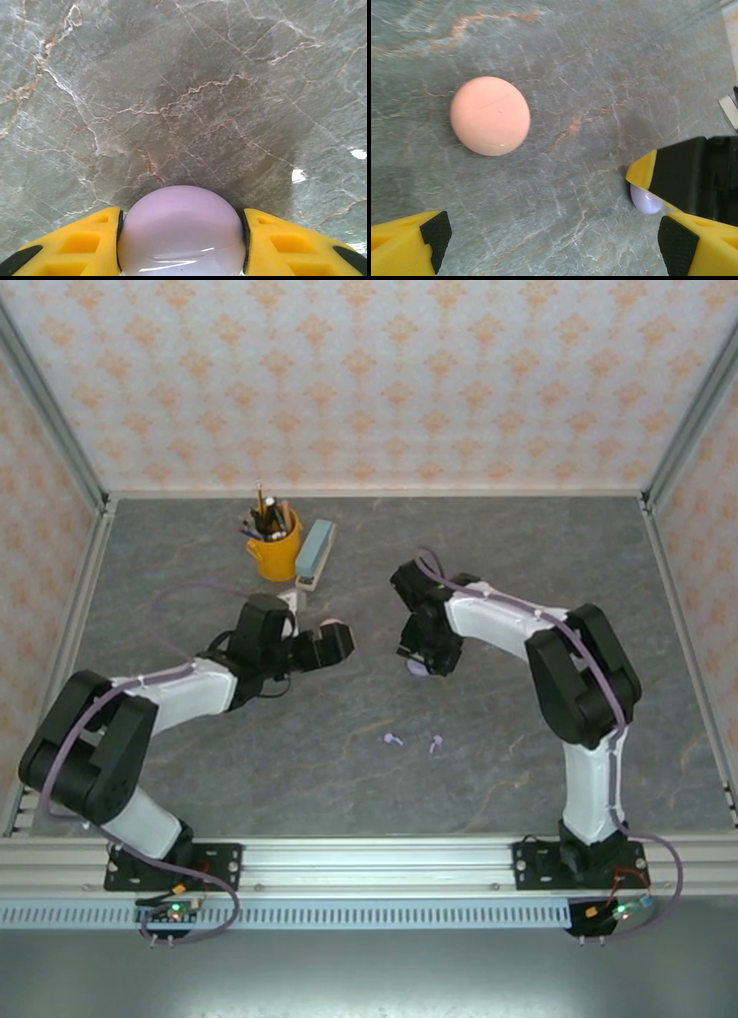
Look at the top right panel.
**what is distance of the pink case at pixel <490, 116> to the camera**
13.0 cm.

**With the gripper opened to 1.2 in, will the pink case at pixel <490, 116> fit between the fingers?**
No.

